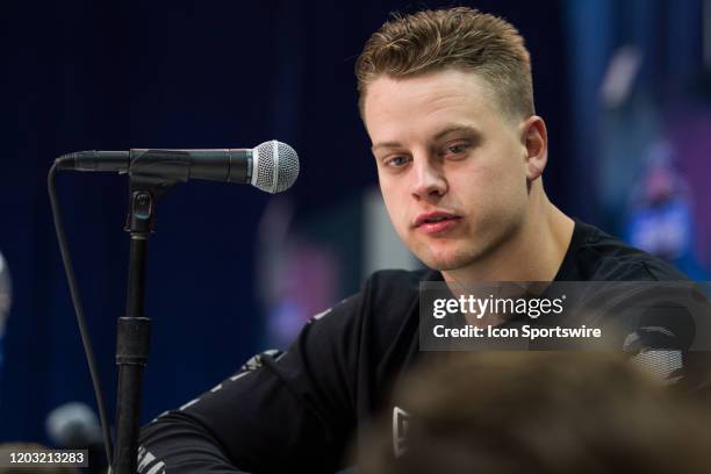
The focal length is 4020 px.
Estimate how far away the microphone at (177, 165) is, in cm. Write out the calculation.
Edges: (55, 167), (299, 167)
Actual span parallel to the image plane: about 21.2 cm
Span in pixels = 299 - 55 = 244 px
Depth = focal length * actual span / span in pixels = 4020 * 21.2 / 244 = 349.3 cm
